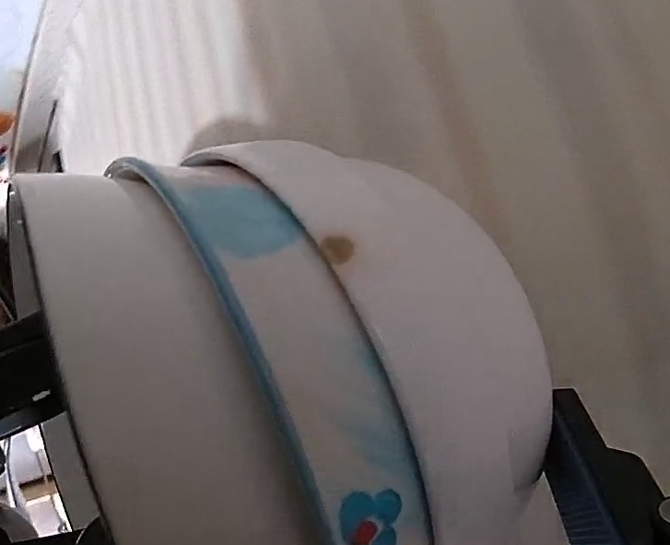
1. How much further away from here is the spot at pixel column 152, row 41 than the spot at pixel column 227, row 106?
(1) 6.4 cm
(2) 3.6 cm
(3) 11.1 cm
(1)
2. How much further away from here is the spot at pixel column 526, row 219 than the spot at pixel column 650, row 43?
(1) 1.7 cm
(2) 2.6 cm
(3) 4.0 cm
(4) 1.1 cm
(3)
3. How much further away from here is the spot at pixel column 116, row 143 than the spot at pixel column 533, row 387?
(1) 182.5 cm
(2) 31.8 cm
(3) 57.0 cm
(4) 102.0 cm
(2)
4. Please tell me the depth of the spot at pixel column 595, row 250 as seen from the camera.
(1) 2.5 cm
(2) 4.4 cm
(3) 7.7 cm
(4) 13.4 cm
(4)
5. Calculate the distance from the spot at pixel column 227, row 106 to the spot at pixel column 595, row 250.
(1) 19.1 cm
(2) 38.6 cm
(1)
